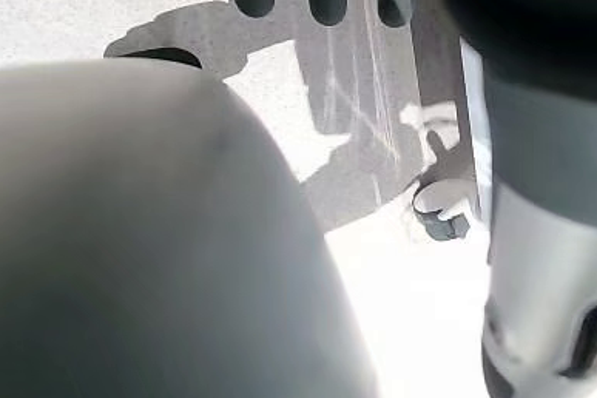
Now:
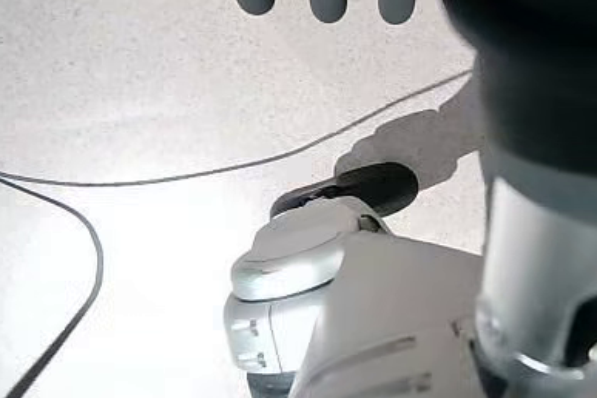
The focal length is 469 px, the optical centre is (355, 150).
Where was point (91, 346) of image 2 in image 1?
out of view
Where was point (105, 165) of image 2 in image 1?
out of view
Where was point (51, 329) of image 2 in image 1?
out of view
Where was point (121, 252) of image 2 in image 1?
out of view
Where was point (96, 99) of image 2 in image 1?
out of view
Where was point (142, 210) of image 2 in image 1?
out of view
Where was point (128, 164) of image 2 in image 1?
out of view
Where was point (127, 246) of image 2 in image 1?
out of view
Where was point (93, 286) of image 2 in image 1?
out of view
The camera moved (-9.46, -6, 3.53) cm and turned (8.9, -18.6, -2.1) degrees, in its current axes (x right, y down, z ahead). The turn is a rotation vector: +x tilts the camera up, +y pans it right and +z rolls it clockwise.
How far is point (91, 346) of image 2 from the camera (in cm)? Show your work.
Same point in image 1: out of view, so can't triangulate
Depth ≈ 55.4 cm
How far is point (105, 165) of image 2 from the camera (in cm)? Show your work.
Same point in image 1: out of view, so can't triangulate
Depth ≈ 55.7 cm
